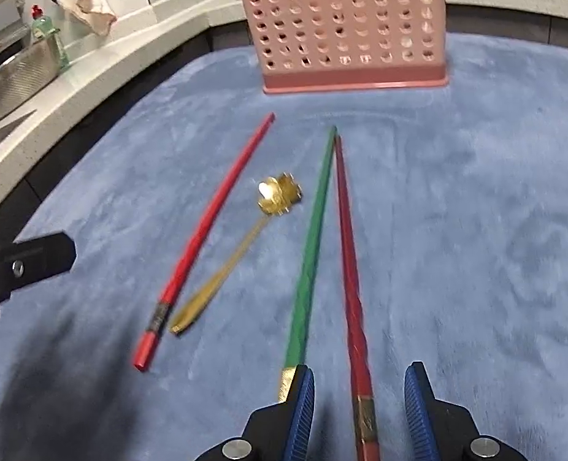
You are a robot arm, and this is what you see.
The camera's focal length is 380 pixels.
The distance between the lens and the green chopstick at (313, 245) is 8.3 inches.
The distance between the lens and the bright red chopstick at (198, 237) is 9.4 inches.
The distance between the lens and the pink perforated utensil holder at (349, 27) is 12.0 inches.
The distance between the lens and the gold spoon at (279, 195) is 9.3 inches.
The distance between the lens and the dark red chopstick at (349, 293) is 7.1 inches.
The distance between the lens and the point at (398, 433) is 5.1 inches.
